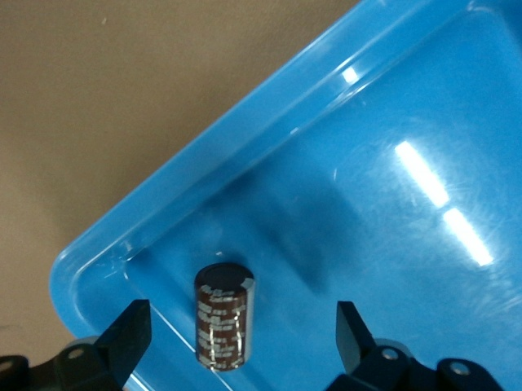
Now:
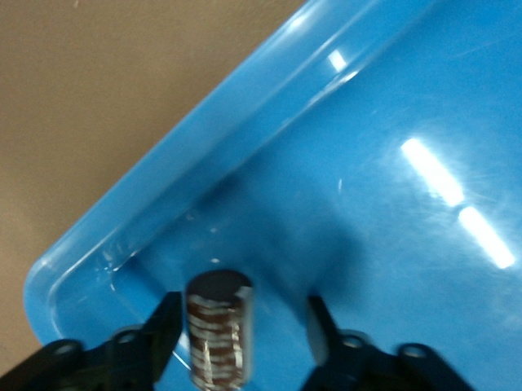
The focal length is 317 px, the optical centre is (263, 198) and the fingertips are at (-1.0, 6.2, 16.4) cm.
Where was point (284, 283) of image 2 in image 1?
[281, 275]
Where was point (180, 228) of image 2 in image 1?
[191, 223]
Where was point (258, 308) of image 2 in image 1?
[258, 297]
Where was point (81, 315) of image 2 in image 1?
[99, 299]
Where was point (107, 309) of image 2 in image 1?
[121, 294]
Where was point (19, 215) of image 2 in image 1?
[40, 208]
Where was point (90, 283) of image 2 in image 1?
[107, 271]
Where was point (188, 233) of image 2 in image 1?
[198, 228]
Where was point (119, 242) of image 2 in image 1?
[134, 236]
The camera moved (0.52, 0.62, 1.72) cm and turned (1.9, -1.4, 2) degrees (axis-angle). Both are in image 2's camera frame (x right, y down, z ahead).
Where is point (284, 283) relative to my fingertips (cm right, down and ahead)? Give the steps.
Match in image 1: (281, 275)
Lens distortion: small
Without the rotation = (281, 275) rotated by (-1.9, 1.4, -2) degrees = (292, 286)
Parallax in x = 292 - 284 = 8 px, too small to triangulate
Estimated depth ~ 14.8 cm
Right of the camera = (x - centre x) * depth / focal length = (284 - 263) * 14.8 / 317 = 1.0 cm
Down from the camera = (y - centre y) * depth / focal length = (283 - 198) * 14.8 / 317 = 4.0 cm
From the fingertips = (right, down, depth) - fingertips = (1.0, 4.0, 14.8) - (-1.0, 6.2, 16.4) = (2.0, -2.2, -1.6) cm
Between the fingers? no
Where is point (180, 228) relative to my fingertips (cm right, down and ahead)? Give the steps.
Match in image 1: (191, 223)
Lens distortion: small
Without the rotation = (191, 223) rotated by (-1.9, 1.4, -2) degrees = (200, 236)
Parallax in x = 200 - 180 = 20 px
Pixels from centre = 200 - 263 = -63 px
Depth = (focal length * move right - pixels from centre * move ahead) / parallax = (317 * 0.52 - (-63) * 1.72) / 20 = (164.84 - (-108.36)) / 20 = 273.2 / 20 = 13.7 cm
Right of the camera = (x - centre x) * depth / focal length = (180 - 263) * 13.7 / 317 = -3.6 cm
Down from the camera = (y - centre y) * depth / focal length = (228 - 198) * 13.7 / 317 = 1.3 cm
From the fingertips = (right, down, depth) - fingertips = (-3.6, 1.3, 13.7) - (-1.0, 6.2, 16.4) = (-2.6, -4.9, -2.7) cm
Between the fingers? no
